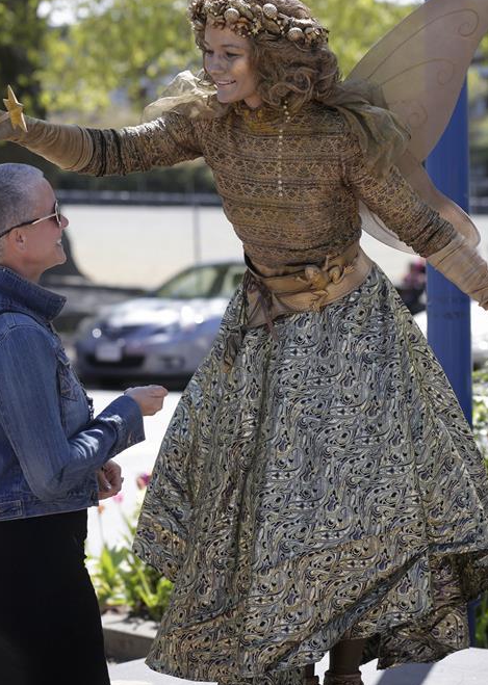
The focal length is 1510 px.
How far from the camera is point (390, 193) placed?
4.13m

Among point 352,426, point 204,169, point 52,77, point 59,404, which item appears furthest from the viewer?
point 204,169

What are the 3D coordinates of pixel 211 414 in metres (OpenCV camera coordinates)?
(-0.09, 0.20, 4.30)

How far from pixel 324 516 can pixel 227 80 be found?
1.18 metres

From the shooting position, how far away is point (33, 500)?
3300 mm

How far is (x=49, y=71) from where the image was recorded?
72.3 ft

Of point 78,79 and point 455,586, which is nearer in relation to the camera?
point 455,586

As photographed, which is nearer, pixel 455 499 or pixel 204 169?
pixel 455 499

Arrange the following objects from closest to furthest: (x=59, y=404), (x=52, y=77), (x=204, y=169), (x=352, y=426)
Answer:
(x=59, y=404), (x=352, y=426), (x=52, y=77), (x=204, y=169)

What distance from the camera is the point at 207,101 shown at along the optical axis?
4149 mm

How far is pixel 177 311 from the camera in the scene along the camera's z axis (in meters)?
16.8

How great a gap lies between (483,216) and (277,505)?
46038mm

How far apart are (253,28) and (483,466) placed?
1408mm

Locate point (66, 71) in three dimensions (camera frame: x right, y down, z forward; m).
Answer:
(-2.66, -4.06, 22.46)

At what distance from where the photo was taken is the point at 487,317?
43.9 ft

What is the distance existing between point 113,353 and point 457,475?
12.6 m

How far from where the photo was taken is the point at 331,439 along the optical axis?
4.04m

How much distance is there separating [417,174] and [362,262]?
1.21ft

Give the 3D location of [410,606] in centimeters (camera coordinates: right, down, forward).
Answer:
(44, 70, 399)

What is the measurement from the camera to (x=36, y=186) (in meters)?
3.37

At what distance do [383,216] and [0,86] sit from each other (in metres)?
18.3

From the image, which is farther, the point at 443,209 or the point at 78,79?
the point at 78,79

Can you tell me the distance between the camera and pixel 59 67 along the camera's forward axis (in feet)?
73.0
